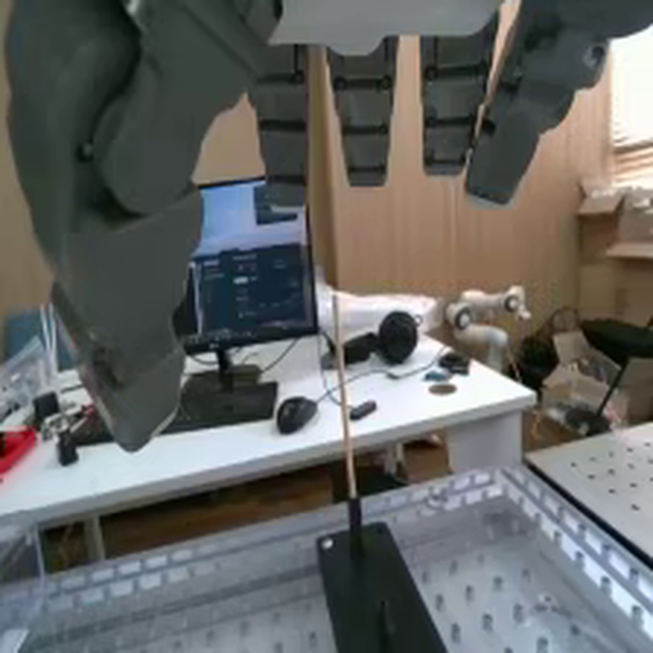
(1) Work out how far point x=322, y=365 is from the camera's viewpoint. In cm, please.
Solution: In this image, the depth of point x=322, y=365 is roughly 111.0 centimetres.
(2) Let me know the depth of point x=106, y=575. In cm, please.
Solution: Relative to the camera, point x=106, y=575 sits at a depth of 37.2 centimetres.
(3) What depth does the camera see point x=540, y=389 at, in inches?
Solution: Point x=540, y=389 lies at roughly 112.0 inches from the camera.
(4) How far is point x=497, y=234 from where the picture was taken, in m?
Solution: Relative to the camera, point x=497, y=234 sits at a depth of 2.890 metres.
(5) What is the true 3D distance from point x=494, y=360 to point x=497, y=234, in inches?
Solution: Taking depth into account, point x=494, y=360 and point x=497, y=234 are 28.0 inches apart.
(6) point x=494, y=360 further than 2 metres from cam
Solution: Yes
